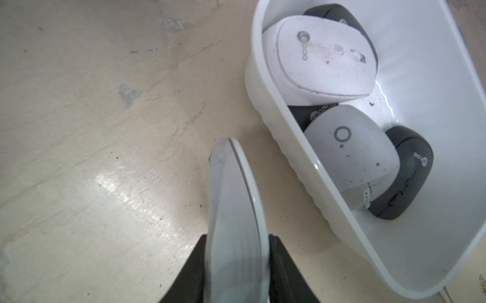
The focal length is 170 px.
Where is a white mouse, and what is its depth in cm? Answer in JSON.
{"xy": [318, 57], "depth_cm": 11.6}
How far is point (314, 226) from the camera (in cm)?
18.5
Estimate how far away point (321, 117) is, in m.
0.13
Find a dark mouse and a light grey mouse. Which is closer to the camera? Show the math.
Dark mouse: pixel (410, 178), depth: about 17.6 cm
Light grey mouse: pixel (352, 146), depth: about 12.3 cm
Depths: 12.3 < 17.6
Closer to the camera: light grey mouse
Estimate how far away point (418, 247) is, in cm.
15.8
